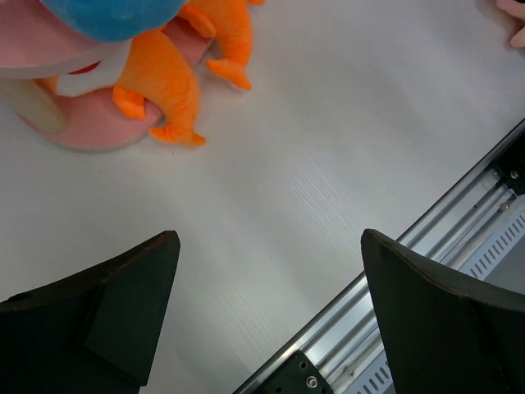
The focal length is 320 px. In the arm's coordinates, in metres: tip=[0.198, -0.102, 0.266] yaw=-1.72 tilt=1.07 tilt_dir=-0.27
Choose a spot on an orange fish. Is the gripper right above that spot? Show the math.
Orange fish: pixel (223, 20)
Going straight down, the gripper lands at: (228, 251)
Error right in the picture ≈ -0.015 m
Error up in the picture ≈ 0.258 m
Picture right, in the arm's axes = (cos(yaw), sin(yaw)) = (cos(-1.72), sin(-1.72)) = (-0.149, -0.989)
Picture up, in the arm's axes = (-sin(yaw), cos(yaw)) = (0.989, -0.149)
Move = error right × picture right + error up × picture up = -0.015 × (-0.149, -0.989) + 0.258 × (0.989, -0.149) = (0.257, -0.024) m
New position = tip + move = (0.198, -0.102) + (0.257, -0.024) = (0.455, -0.126) m
Distance to move = √(0.257² + (-0.024)²) = 0.258 m
Lined up (within 0.02 m)? 0.258 ≥ 0.02, so no
